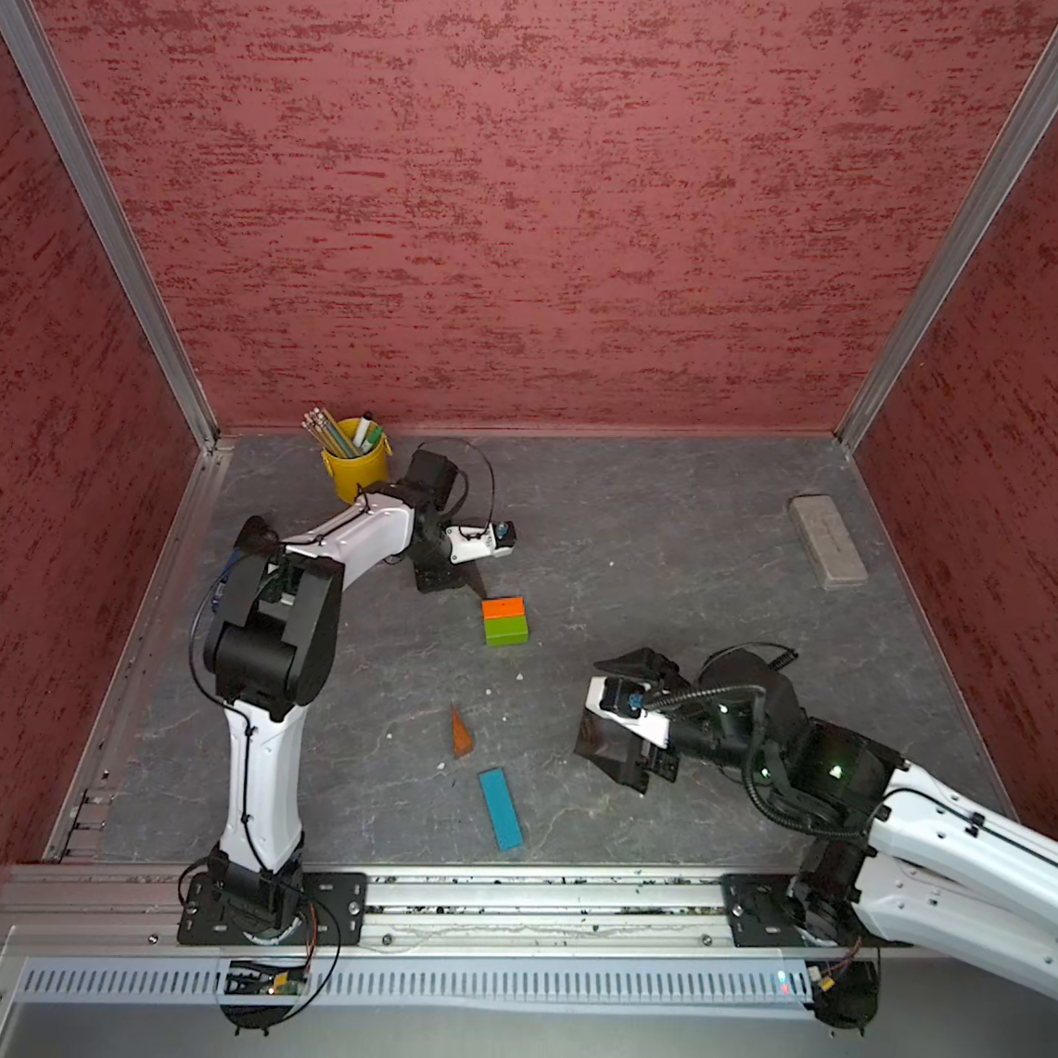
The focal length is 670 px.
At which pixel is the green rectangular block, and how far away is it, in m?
(498, 633), 0.943 m
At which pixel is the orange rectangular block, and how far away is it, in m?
(500, 606), 0.977 m
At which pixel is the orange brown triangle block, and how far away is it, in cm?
(464, 741), 85.3 cm
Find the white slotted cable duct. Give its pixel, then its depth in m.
(200, 979), 0.716 m
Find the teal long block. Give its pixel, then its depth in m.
(496, 787), 0.834 m
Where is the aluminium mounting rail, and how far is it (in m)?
(403, 911), 0.766 m
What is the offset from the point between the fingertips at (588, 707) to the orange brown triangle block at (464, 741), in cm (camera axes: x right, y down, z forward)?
-14.3, 7.8, 11.4
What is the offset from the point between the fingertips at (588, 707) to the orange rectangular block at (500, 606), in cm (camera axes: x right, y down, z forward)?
-9.7, -7.2, 23.8
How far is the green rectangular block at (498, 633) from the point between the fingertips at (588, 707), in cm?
23.0
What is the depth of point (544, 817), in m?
0.82
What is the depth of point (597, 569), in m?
1.06
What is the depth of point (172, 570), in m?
1.08
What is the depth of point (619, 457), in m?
1.21
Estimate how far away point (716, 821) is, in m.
0.82
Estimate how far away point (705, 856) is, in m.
0.80
